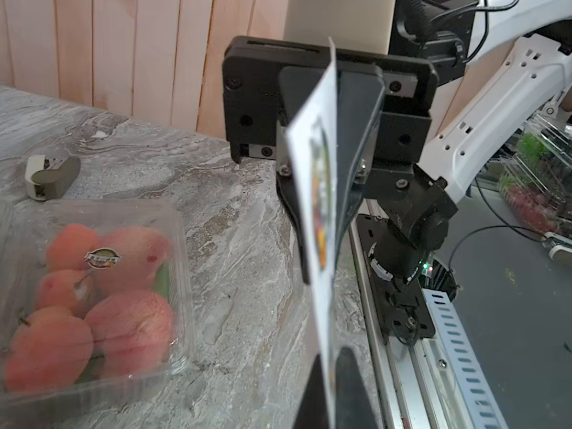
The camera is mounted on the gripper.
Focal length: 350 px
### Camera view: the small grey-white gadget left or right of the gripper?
left

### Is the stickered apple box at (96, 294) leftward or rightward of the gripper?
left

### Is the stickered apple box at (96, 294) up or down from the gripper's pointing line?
down

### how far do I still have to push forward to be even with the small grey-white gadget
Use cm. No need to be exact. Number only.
29

